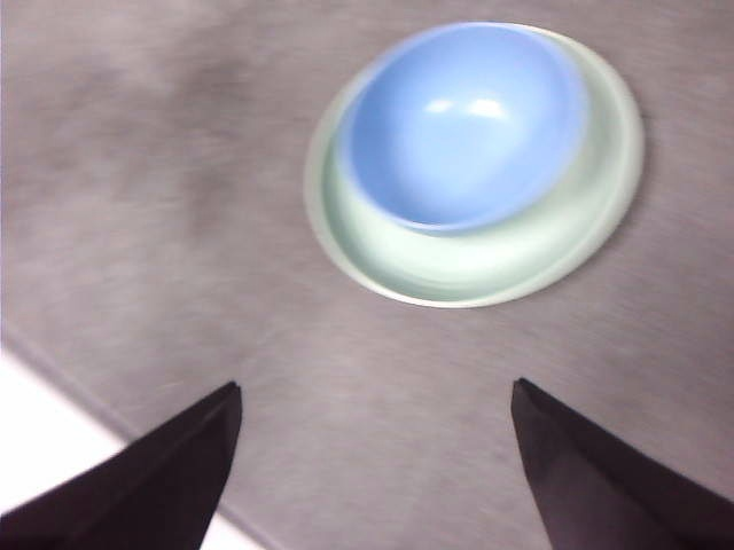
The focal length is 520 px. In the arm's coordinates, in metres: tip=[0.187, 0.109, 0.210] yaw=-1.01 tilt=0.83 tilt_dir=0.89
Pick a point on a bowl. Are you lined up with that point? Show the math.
Bowl: pixel (466, 120)
Where the gripper would land if it went straight down: (485, 454)
Offset right in the picture ≈ 0.004 m
Offset up in the picture ≈ 0.221 m
Picture right, in the arm's axes = (cos(yaw), sin(yaw)) = (cos(-1.01), sin(-1.01)) = (0.532, -0.847)
Picture up, in the arm's axes = (-sin(yaw), cos(yaw)) = (0.847, 0.532)
Move = offset right * picture right + offset up * picture up = 0.004 * (0.532, -0.847) + 0.221 * (0.847, 0.532) = (0.189, 0.114) m
Target = tip + move = (0.187, 0.109) + (0.189, 0.114) = (0.376, 0.223) m
Distance to move = sqrt(0.189^2 + 0.114^2) = 0.221 m
Lined up (within 0.02 m)? 0.221 >= 0.02, so no
